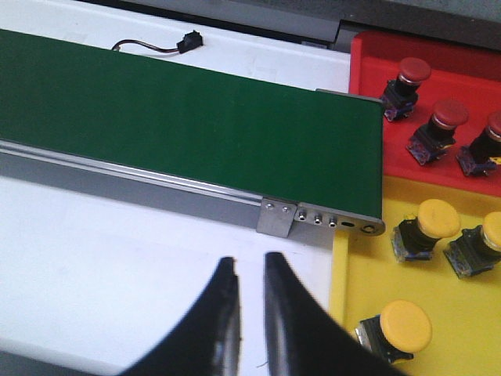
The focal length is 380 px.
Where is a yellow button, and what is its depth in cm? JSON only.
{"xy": [405, 325], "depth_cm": 28.9}
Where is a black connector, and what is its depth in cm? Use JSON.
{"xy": [192, 41], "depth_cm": 55.3}
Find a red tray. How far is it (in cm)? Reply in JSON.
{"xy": [465, 72], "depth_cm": 56.4}
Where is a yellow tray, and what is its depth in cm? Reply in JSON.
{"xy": [462, 307], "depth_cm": 37.6}
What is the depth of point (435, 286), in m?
0.387
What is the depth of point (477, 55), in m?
0.538
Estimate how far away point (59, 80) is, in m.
0.413
